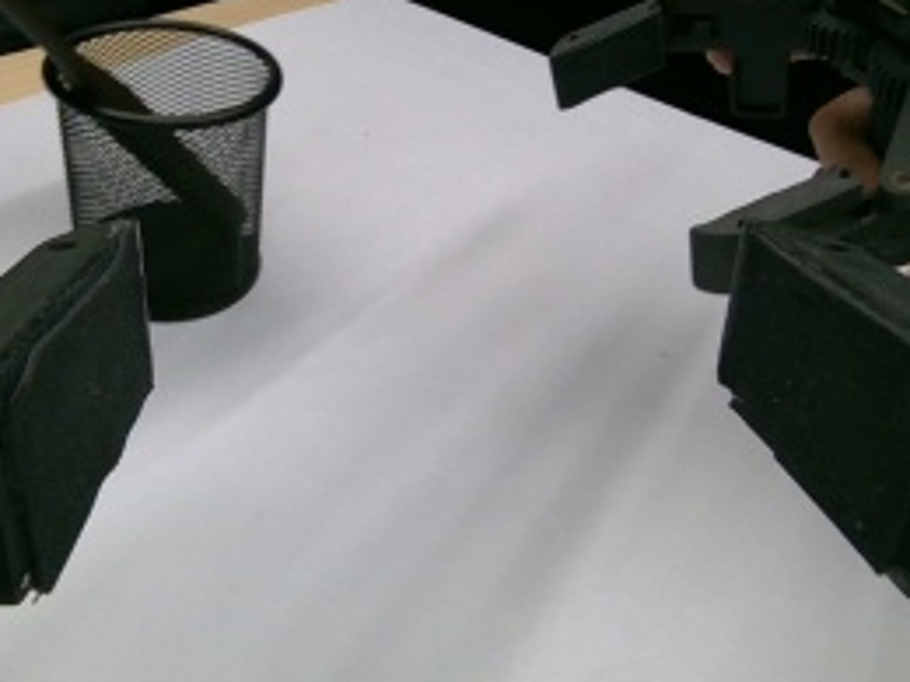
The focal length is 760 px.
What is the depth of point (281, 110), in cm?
49.3
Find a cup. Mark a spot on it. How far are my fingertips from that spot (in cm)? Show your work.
Where the fingertips would meet: pixel (455, 275), depth: about 11.2 cm
Cup: pixel (162, 166), depth: about 27.8 cm
Ahead = object depth - fingertip depth = 27.8 - 11.2 = 16.6 cm
Right of the fingertips: about -9.2 cm
Down from the fingertips: about -3.7 cm
Straight-line distance = sqrt(ahead^2 + right^2 + down^2) = sqrt(16.6^2 + (-9.2)^2 + (-3.7)^2) = 19.3 cm
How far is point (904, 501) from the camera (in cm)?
7.3
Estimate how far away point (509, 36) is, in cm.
137.5
